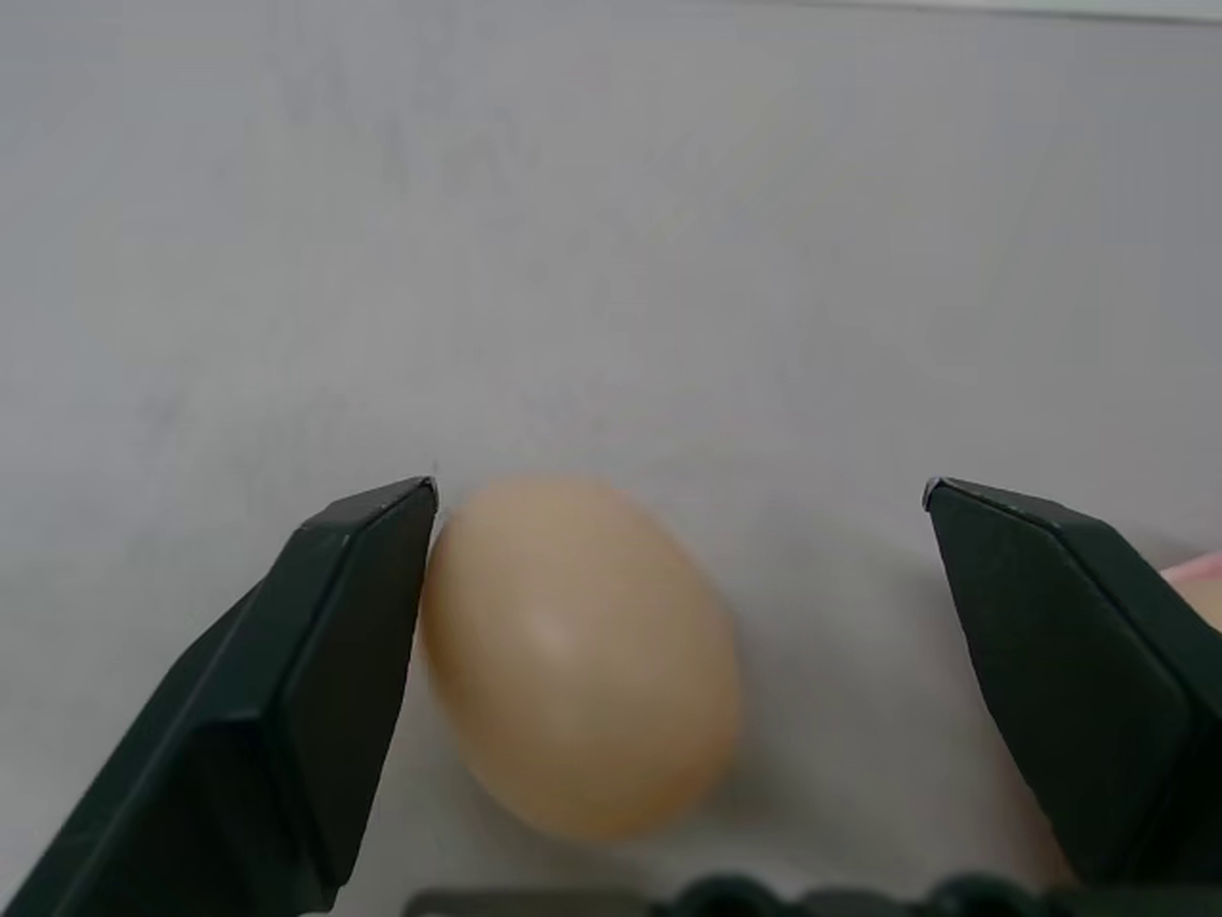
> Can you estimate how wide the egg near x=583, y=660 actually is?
3.6 cm
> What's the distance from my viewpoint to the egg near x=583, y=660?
8.0 cm
